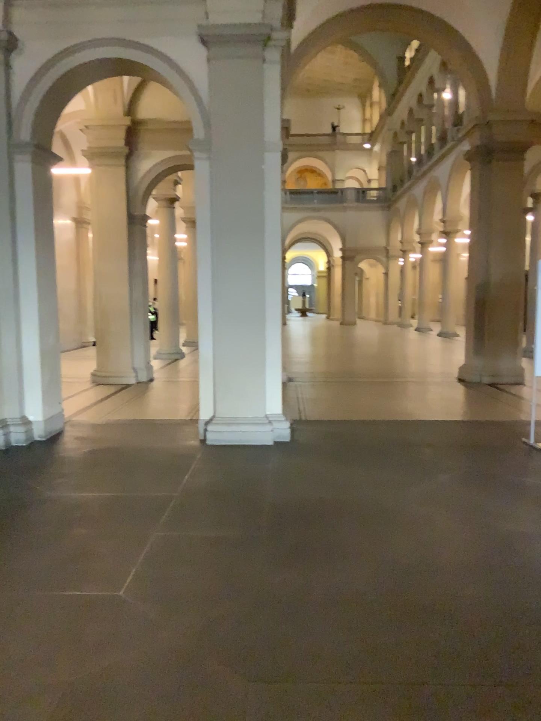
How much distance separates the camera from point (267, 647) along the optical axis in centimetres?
262

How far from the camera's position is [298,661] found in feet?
8.27

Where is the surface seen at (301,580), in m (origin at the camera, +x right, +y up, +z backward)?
(0.17, -1.24, -3.23)

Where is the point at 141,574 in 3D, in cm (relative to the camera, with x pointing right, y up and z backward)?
(-71, -123, -331)

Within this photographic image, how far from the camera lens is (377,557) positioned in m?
3.51

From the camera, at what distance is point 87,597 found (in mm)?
3064

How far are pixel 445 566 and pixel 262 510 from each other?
55.3 inches

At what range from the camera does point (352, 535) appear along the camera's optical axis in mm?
3844

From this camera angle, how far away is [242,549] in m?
3.64

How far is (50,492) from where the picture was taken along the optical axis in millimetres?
4652

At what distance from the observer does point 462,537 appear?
379 cm

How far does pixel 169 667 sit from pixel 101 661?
295 mm

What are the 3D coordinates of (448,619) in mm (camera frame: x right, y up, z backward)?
(852, -1274, -2842)

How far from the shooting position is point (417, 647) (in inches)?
103
